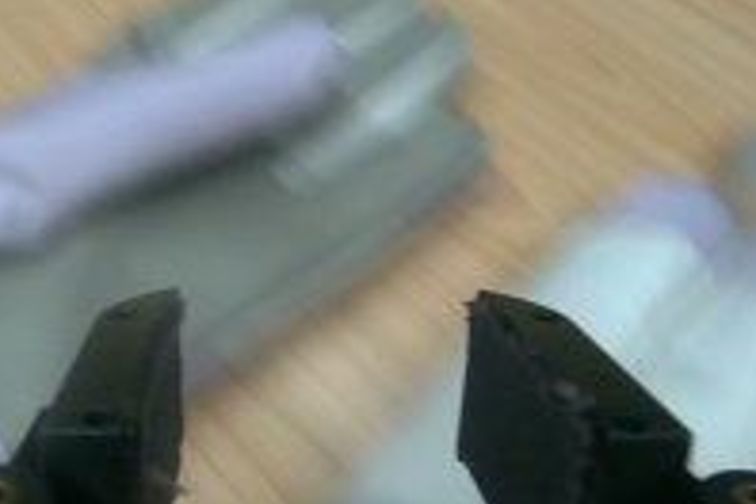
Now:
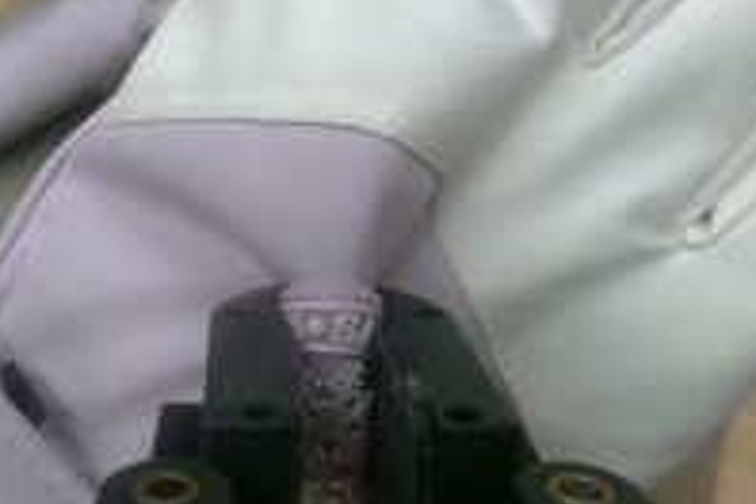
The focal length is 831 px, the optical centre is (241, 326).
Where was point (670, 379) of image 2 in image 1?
out of view
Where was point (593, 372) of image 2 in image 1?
out of view
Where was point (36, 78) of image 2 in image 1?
[196, 115]
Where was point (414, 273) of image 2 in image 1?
out of view
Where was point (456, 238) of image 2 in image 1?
hidden
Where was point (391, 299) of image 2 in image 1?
moved
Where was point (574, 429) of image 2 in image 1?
out of view
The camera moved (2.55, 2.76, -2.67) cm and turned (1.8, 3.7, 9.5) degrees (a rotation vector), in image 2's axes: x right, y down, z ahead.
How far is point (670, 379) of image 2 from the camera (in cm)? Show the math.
Match in image 1: out of view, so can't triangulate
Depth by eye ~ 12.8 cm
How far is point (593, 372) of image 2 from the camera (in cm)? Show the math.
Match in image 1: out of view, so can't triangulate
Depth by eye ~ 12.9 cm
